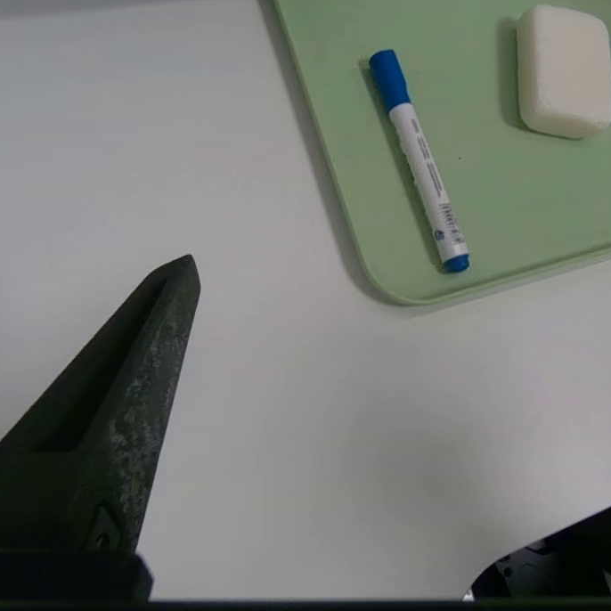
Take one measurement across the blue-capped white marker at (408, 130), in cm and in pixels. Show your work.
Physical size ≈ 14.5 cm
Opposite edges: (379, 51), (460, 271)
Apparent size = √((460 − 379)² + (271 − 51)²) = 234 px
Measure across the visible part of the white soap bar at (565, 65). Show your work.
Physical size ≈ 8.8 cm
Opposite edges: (564, 8), (567, 137)
Apparent size = √((567 − 564)² + (137 − 8)²) = 129 px
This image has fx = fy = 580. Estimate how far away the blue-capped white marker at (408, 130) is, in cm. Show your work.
Distance = focal length × physical size ÷ apparent size = 580 × 14.5 ÷ 234 = 35.9 cm
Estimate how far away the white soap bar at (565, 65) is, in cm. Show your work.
Distance = focal length × physical size ÷ apparent size = 580 × 8.8 ÷ 129 = 39.6 cm
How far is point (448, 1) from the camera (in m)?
0.396
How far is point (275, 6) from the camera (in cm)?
35.6
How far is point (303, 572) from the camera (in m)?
0.284
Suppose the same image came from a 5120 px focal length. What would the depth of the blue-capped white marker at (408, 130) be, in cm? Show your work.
Distance = focal length × physical size ÷ apparent size = 5120 × 14.5 ÷ 234 = 317.3 cm
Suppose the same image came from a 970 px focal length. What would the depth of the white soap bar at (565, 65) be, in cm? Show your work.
Distance = focal length × physical size ÷ apparent size = 970 × 8.8 ÷ 129 = 66.2 cm
